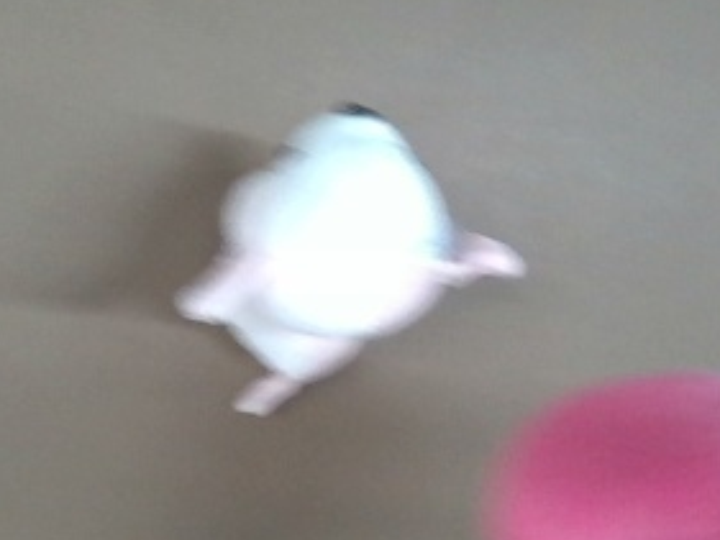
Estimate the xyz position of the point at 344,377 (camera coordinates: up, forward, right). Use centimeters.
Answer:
(-7.0, 64.0, -1.0)

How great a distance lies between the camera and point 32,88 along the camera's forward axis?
0.562 m

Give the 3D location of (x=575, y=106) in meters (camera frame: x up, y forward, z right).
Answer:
(0.108, 0.670, 0.142)

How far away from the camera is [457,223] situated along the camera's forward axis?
653 mm

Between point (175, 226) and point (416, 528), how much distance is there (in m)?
0.261

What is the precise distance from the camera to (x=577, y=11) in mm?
664

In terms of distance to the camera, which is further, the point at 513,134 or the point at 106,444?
the point at 513,134

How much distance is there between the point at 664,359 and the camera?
713 mm

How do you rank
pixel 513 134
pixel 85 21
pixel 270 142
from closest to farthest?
pixel 85 21
pixel 270 142
pixel 513 134

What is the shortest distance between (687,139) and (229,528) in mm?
409

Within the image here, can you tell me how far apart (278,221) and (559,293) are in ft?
0.923

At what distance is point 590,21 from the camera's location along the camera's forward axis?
2.190 ft

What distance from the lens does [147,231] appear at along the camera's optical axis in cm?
59.0

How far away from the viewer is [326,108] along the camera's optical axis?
0.617 metres

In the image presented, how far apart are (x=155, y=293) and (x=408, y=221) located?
0.196 metres

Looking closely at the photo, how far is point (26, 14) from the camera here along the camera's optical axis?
0.556 meters

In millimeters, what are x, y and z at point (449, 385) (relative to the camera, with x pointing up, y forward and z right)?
(-77, 663, 59)

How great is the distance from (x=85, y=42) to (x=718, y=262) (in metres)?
0.457

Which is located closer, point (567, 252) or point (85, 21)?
point (85, 21)

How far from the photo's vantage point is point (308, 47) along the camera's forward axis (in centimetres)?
61.0

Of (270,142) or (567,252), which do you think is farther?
(567,252)

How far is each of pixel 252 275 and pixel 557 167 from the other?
0.284 meters

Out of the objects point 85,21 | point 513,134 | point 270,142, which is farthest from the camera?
point 513,134
